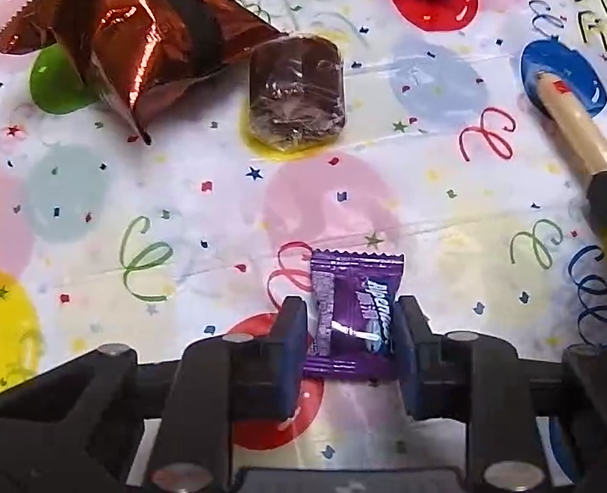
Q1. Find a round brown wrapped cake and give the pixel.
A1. x=296, y=92

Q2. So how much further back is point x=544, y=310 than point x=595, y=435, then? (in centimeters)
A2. 9.9

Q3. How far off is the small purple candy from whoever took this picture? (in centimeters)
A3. 16.2

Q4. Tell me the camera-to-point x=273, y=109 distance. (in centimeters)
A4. 18.7

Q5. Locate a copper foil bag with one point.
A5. x=143, y=27

